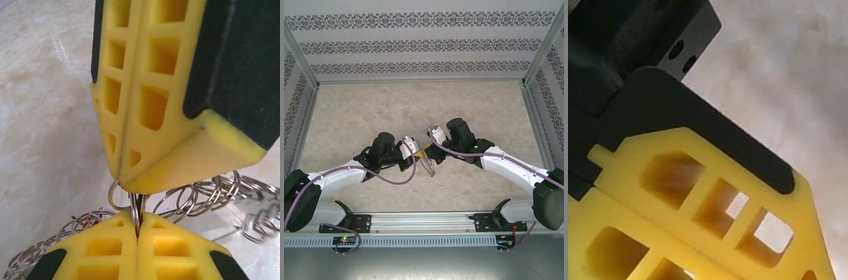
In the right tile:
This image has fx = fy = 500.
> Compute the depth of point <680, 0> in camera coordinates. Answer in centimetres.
13.8 centimetres
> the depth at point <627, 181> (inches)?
4.0 inches
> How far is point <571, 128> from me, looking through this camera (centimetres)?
10.1 centimetres
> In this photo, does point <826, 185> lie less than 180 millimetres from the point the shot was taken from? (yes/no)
no
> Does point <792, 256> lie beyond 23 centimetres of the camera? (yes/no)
no
